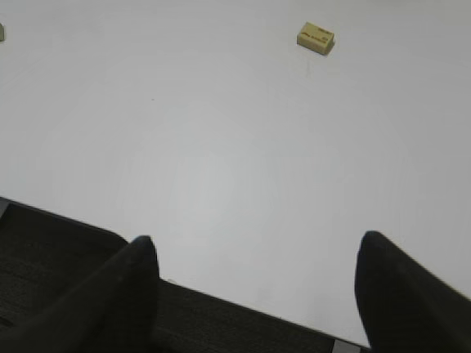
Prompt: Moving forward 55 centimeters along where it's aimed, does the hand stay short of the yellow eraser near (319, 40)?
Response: No

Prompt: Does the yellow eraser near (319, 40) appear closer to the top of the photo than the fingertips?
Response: Yes

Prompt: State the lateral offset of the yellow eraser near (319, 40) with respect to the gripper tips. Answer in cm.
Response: Right 6.4 centimeters

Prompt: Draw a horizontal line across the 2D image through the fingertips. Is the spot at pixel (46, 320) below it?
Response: Yes

